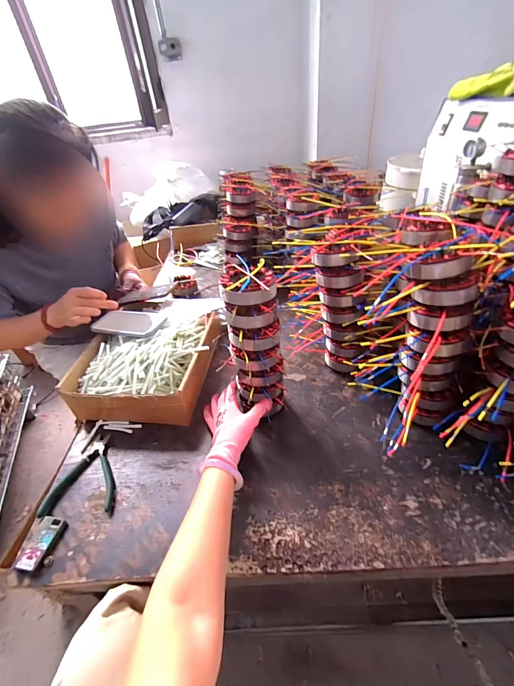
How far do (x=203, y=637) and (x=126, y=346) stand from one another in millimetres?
495

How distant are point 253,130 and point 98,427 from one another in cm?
174.9

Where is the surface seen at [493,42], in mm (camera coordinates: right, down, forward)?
(1117, -1417, 1500)

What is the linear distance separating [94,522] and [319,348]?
54.9 cm

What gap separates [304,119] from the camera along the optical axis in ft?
5.32

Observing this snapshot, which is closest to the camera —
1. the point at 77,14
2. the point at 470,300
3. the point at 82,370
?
the point at 470,300

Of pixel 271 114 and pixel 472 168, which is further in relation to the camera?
pixel 271 114

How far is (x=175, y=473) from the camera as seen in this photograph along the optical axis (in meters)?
0.53

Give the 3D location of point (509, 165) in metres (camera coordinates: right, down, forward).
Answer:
(0.405, -0.284, 0.510)

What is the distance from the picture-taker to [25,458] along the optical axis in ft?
3.94

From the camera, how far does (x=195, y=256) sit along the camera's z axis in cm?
118.5

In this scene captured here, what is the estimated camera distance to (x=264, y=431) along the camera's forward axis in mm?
578

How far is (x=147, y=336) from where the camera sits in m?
0.65

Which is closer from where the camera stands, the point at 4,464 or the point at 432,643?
the point at 432,643

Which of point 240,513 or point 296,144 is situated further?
point 296,144

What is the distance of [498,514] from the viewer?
44.2 cm

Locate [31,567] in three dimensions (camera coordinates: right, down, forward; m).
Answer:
(-0.306, 0.304, 0.427)

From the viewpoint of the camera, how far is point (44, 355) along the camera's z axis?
3.080 feet

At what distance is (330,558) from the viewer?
417 millimetres

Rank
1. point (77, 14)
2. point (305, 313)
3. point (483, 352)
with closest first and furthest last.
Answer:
point (483, 352) → point (305, 313) → point (77, 14)

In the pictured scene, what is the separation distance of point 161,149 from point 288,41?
80.7 cm

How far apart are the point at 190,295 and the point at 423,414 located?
72.6 cm

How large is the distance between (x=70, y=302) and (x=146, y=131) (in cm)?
149.9
